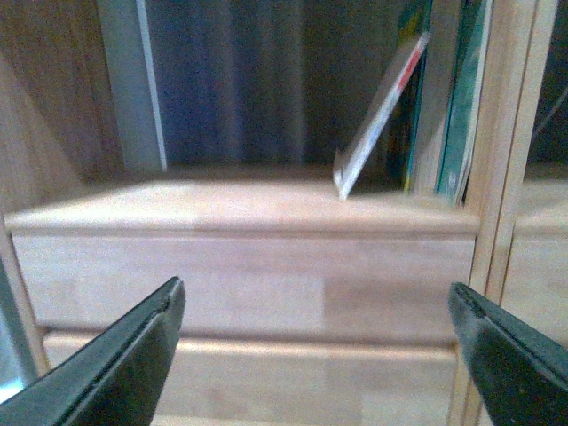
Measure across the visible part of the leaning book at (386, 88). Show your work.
Real size ≈ 21.2 cm
Edge pixels: (335, 186), (416, 34)
Apparent size = √((416 - 335)² + (186 - 34)²) = 172 px
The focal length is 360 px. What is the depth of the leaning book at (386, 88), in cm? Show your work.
Depth = focal length · real size / apparent size = 360 · 21.2 / 172 = 44.4 cm
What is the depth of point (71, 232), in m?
0.423
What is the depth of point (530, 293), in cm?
39.4
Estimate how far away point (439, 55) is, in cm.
41.0
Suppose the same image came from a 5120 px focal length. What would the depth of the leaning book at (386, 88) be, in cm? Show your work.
Depth = focal length · real size / apparent size = 5120 · 21.2 / 172 = 631.1 cm
